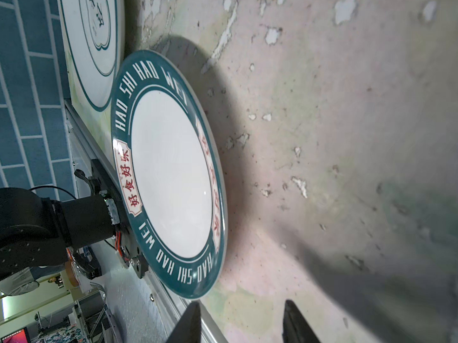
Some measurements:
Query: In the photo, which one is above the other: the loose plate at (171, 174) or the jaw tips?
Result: The loose plate at (171, 174).
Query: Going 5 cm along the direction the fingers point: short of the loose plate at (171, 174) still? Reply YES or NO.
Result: YES.
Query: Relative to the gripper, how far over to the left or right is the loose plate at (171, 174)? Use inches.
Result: 2.1 in left.
